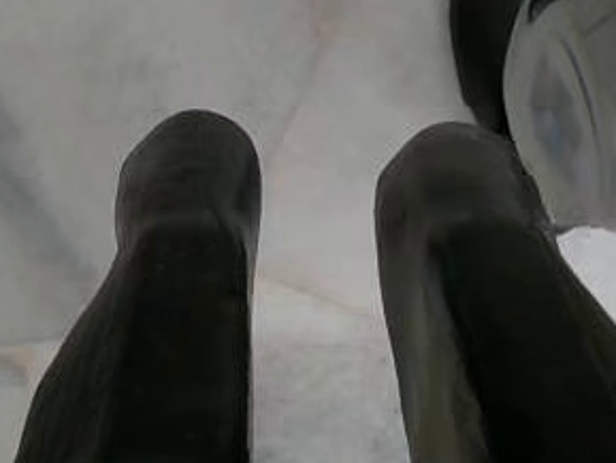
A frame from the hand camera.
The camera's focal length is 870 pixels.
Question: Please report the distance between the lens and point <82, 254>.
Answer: 67.3 cm.

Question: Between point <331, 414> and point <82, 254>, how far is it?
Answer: 23.4 cm.

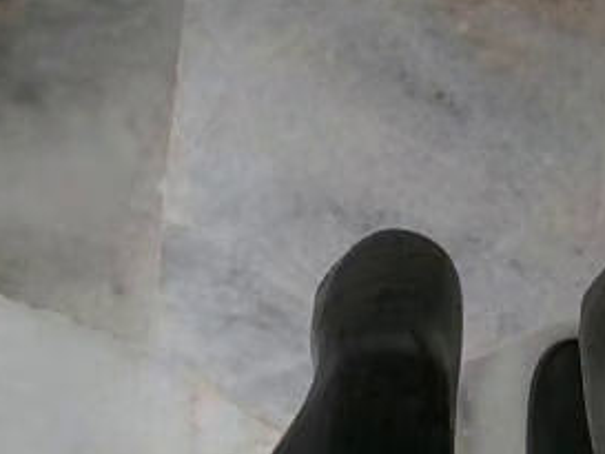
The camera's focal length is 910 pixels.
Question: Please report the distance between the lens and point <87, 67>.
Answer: 69.3 cm.

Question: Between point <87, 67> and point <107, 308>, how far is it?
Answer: 17.6 cm.

